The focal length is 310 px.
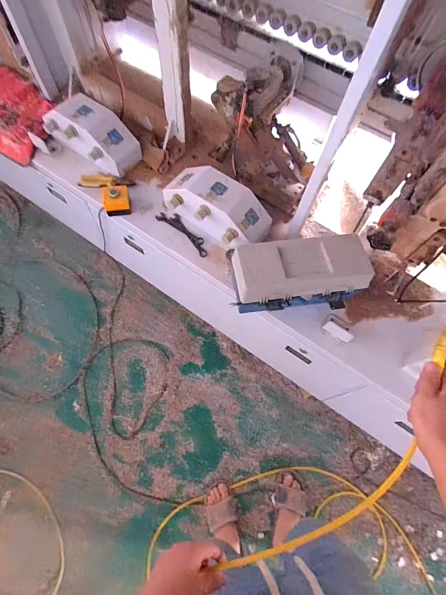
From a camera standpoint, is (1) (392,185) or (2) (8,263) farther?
(2) (8,263)

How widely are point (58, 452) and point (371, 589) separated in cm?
127.1

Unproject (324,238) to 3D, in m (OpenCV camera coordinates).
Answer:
(0.331, -0.192, 1.023)

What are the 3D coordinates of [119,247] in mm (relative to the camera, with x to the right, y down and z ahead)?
(-446, -215, 1351)

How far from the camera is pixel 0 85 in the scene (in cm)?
126.7

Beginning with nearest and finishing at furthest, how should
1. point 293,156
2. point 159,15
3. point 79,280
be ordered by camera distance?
1. point 159,15
2. point 293,156
3. point 79,280

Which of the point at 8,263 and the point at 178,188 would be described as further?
the point at 8,263

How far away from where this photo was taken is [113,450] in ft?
4.162

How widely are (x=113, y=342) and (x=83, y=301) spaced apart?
0.255 metres

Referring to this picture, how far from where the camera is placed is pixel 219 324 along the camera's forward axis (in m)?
1.435

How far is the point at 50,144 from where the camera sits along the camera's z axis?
1152 mm

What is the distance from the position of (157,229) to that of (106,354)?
2.239 ft

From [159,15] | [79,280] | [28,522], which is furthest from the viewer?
[79,280]

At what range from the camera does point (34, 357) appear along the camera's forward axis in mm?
1385

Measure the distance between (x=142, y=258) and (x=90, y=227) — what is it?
0.272 metres

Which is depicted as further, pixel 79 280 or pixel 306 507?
pixel 79 280

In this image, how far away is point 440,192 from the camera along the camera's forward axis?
639 mm

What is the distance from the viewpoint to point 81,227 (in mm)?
1472

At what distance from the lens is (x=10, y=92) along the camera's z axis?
1.253m

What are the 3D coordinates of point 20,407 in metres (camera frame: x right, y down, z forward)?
(-0.845, 0.460, 1.309)

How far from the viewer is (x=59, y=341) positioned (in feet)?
4.677

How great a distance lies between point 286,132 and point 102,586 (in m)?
1.693

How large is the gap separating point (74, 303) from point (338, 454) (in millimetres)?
1357
